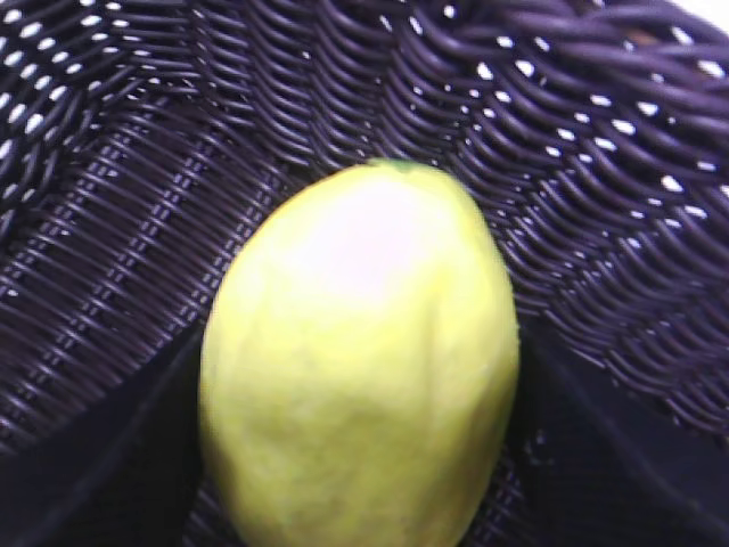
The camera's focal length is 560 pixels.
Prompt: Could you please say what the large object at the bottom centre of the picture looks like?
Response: A yellow, mango-like fruit

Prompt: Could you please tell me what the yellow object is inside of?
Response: A dark woven basket

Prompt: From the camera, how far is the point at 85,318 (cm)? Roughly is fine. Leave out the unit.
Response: 19

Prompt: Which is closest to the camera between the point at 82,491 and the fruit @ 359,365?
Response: point at 82,491

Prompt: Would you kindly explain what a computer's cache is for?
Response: A cache keeps frequently used data close at hand so that it can be accessed more quickly.

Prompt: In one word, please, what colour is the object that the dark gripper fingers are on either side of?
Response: Yellow

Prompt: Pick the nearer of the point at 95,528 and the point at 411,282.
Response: point at 95,528

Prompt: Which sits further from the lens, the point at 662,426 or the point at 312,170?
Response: point at 312,170

